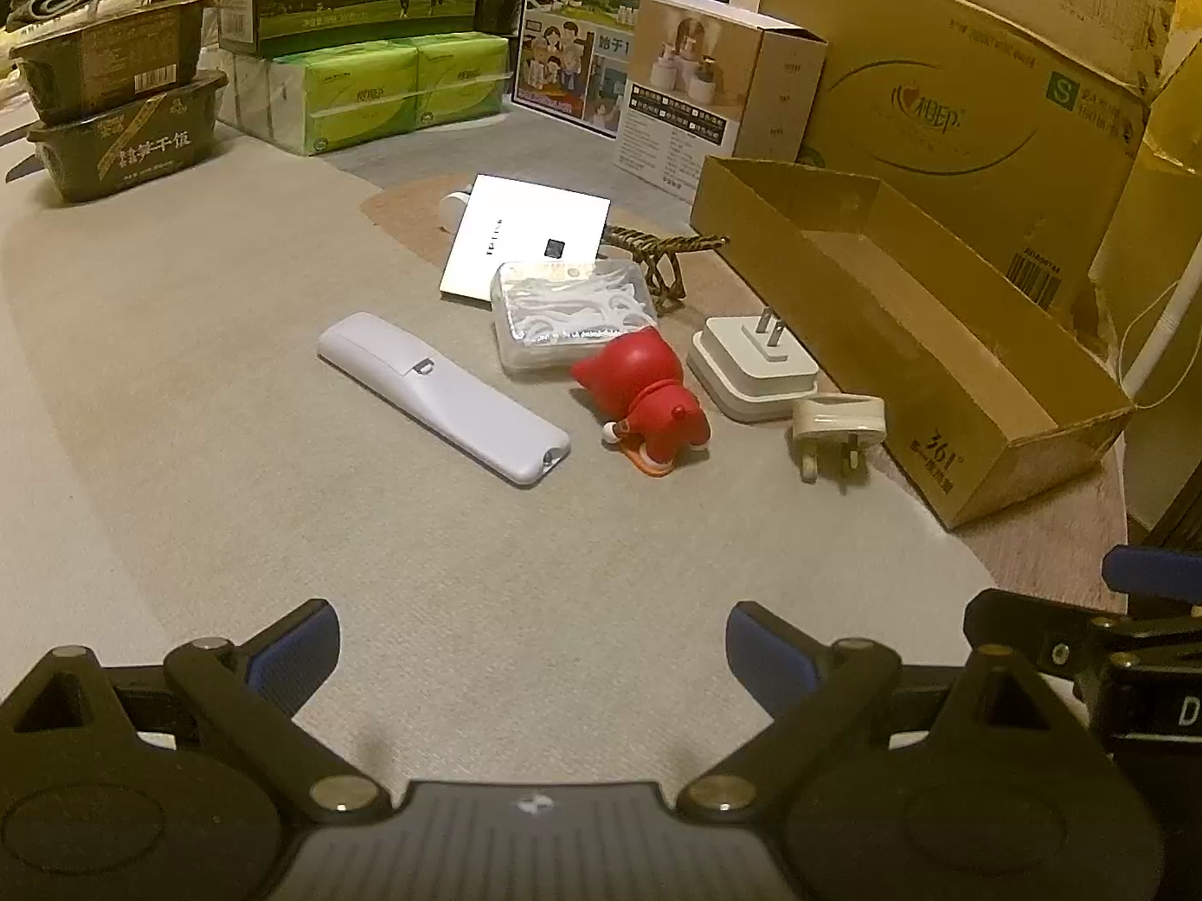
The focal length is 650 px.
1. Is the breadth of the red figurine smaller than 7.2 cm? True or false?
True
2. How much length does the red figurine have?
6.5 cm
3. What's the distance to the cardboard tray located at (799, 235) from the camera position?
38.1 cm
4. Which is nearer to the camera, would you say: the white remote or the white card?
The white remote
